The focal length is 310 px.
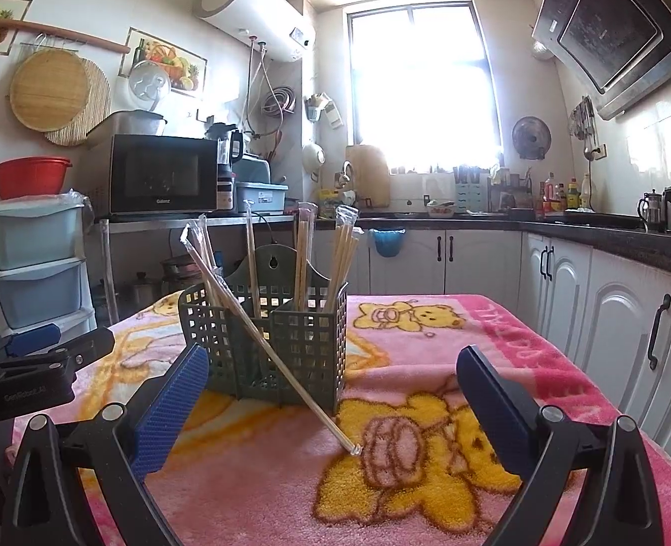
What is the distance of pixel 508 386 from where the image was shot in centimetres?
7.9

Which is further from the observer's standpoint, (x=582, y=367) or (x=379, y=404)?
(x=582, y=367)

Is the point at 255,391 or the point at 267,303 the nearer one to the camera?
the point at 255,391

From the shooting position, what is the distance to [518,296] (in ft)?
4.55

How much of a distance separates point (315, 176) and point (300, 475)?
85.67 inches

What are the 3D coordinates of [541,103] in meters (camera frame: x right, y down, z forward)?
(1.458, -1.172, 1.557)

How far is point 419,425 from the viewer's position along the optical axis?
0.26m

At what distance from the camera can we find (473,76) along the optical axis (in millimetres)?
1822

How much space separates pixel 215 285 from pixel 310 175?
195.8 cm

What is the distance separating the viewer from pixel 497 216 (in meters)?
1.50

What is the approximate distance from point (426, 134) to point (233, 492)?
2.32 m

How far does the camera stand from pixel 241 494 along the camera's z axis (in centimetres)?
17.5

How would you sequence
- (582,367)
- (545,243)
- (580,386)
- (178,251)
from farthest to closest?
(178,251), (545,243), (582,367), (580,386)

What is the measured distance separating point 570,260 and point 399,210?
1.46 m

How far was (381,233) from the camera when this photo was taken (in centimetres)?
151.2

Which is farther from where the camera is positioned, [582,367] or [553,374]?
[582,367]

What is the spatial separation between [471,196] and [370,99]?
3.635 ft

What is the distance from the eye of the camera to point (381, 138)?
2.16 m

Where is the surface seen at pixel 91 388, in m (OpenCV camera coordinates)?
(-0.311, 0.151, 0.281)

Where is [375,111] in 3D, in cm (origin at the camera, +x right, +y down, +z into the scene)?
(31.6, -125.4, 214.8)

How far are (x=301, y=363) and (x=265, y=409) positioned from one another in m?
0.07

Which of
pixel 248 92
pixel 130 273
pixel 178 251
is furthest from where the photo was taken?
pixel 248 92

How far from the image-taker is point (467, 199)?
1.89 m
